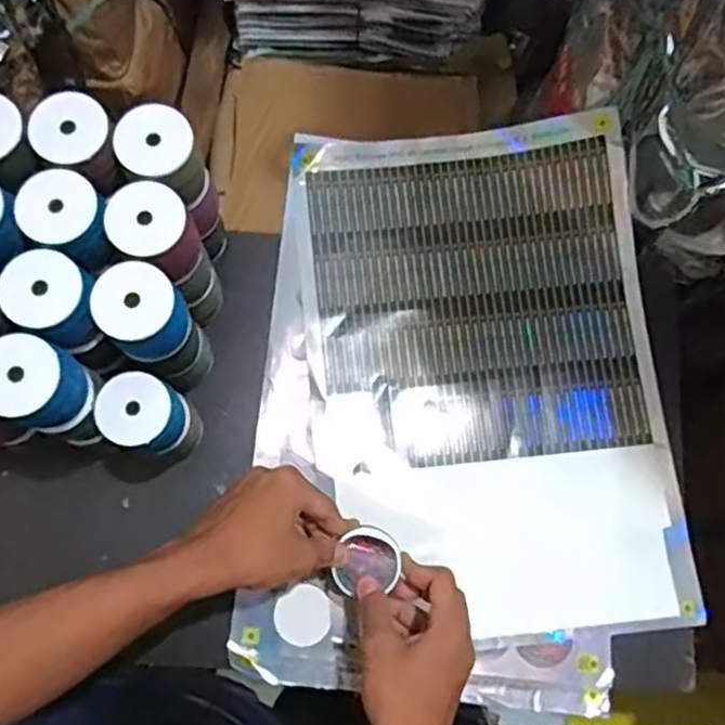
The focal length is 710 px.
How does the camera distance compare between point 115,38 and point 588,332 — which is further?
point 115,38

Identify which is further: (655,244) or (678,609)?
(655,244)

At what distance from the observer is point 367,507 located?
0.642 meters

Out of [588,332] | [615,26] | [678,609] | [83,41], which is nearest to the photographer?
[678,609]

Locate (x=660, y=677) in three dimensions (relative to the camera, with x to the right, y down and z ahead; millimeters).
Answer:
(258, 273, 616)

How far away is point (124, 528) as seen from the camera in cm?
63.0

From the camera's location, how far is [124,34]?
1072mm

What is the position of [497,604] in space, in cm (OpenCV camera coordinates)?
(11.9, 21.1, 62.0)

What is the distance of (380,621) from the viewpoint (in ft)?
1.661

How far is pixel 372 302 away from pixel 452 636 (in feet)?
1.028

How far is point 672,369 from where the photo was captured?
0.682 m

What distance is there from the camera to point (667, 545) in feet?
2.084

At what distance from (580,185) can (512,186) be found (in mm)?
66

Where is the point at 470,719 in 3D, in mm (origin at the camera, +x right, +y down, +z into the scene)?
(169, 555, 1104)

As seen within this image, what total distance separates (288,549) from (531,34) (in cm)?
86.1

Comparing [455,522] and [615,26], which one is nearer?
[455,522]

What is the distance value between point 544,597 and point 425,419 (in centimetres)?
18.8

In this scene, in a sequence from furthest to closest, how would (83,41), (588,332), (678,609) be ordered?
(83,41), (588,332), (678,609)

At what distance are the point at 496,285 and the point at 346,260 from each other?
0.489 feet

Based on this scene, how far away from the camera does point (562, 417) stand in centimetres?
66.3

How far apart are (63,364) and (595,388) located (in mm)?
465

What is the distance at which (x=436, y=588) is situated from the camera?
531 mm

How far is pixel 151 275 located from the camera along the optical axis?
0.483m
